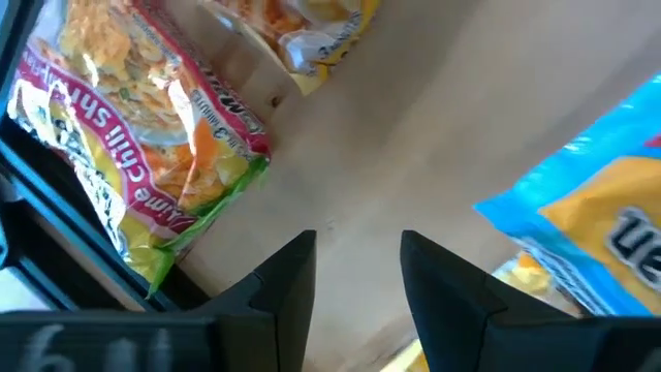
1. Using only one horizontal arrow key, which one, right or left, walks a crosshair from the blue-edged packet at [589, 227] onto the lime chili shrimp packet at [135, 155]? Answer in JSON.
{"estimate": "left"}
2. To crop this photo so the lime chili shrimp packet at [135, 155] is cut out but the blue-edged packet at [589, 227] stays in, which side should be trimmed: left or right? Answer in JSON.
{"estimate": "left"}
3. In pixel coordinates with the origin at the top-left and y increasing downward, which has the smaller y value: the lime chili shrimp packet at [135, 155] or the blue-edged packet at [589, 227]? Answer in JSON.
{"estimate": "the lime chili shrimp packet"}
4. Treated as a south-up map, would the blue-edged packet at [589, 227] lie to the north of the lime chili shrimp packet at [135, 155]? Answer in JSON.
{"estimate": "yes"}
